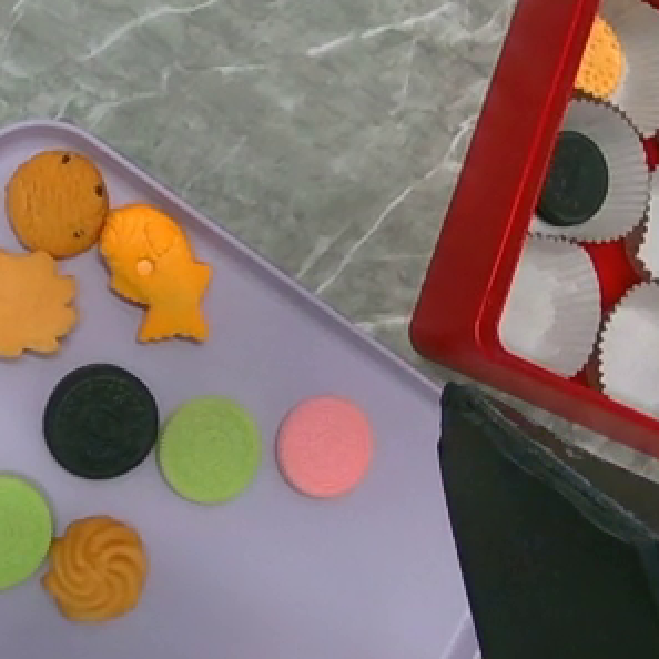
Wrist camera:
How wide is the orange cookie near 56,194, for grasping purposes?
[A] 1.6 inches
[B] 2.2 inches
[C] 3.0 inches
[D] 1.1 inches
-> [A]
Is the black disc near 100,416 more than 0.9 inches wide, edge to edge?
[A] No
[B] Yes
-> [B]
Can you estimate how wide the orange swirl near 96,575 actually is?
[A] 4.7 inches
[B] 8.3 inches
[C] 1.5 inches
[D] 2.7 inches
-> [C]
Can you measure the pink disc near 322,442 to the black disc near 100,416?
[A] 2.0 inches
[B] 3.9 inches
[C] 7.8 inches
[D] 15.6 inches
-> [B]
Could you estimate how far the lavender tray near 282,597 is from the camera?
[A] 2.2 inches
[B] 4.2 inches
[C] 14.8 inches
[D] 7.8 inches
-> [C]
